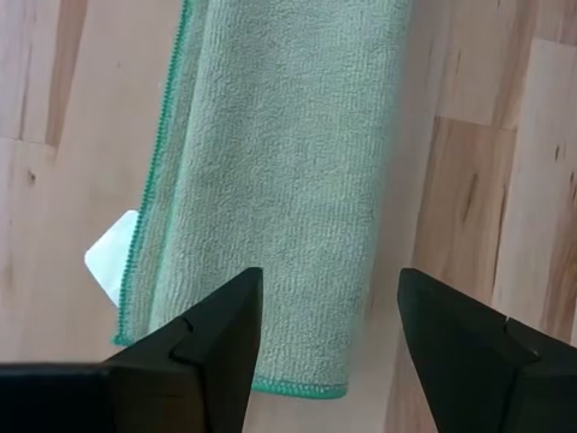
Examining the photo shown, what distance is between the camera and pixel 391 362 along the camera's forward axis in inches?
7.36

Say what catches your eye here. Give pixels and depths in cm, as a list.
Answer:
- white tag [113, 255]: 18.4 cm

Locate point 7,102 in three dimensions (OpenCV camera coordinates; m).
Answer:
(-0.131, -0.053, 0.185)

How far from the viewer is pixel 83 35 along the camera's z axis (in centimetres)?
18.7

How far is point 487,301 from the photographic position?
18.9 cm

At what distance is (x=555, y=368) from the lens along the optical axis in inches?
2.17

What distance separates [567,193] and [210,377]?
20.4 centimetres

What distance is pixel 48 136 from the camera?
18.5 cm

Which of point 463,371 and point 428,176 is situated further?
point 428,176

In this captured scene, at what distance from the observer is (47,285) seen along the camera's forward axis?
0.603 ft

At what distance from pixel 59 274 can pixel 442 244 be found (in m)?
0.18

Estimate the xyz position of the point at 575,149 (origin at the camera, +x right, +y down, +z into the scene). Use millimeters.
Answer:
(146, -34, 191)

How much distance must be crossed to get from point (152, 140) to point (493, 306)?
0.18 meters

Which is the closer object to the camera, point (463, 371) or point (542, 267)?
point (463, 371)

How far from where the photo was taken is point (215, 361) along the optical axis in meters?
0.07

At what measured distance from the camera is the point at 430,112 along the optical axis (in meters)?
0.19
